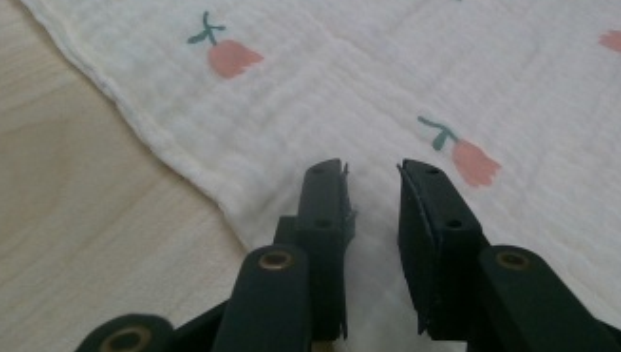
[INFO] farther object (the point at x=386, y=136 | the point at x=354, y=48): the point at x=354, y=48
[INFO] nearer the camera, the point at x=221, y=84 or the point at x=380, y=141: the point at x=380, y=141
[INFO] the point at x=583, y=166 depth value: 5.0 in
